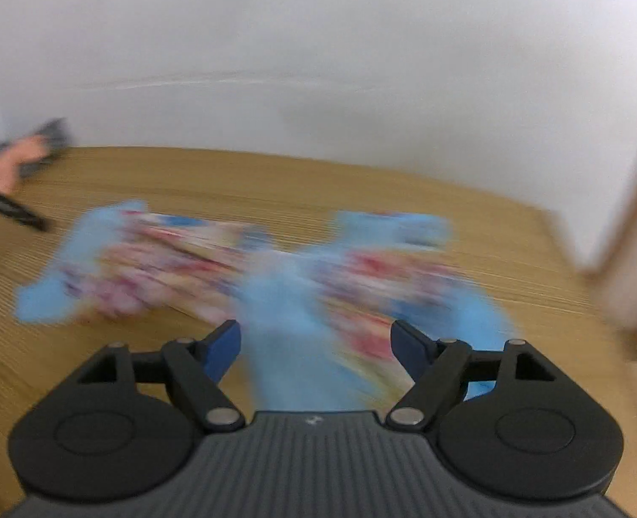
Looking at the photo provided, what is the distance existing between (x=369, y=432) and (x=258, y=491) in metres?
0.03

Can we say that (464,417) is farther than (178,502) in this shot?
Yes

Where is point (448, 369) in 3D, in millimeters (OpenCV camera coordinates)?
(36, 30, 79)

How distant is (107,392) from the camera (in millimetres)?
58

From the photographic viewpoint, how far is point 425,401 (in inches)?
2.53

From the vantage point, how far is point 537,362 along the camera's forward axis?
0.08 m

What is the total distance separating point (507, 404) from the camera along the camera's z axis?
57 mm

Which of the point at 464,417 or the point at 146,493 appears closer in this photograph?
the point at 146,493

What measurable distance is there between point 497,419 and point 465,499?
0.02 metres

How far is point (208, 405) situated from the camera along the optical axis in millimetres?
62

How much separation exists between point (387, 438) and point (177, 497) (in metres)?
0.04

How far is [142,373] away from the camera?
8.1 centimetres

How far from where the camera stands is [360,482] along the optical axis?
4.2 cm

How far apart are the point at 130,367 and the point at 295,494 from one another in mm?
61

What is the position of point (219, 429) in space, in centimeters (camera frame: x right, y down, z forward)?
(-2.0, 3.4, 5.5)

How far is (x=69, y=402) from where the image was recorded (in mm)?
52

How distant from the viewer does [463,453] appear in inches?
1.80

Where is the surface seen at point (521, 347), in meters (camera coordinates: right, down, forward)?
(0.067, 0.028, 0.085)
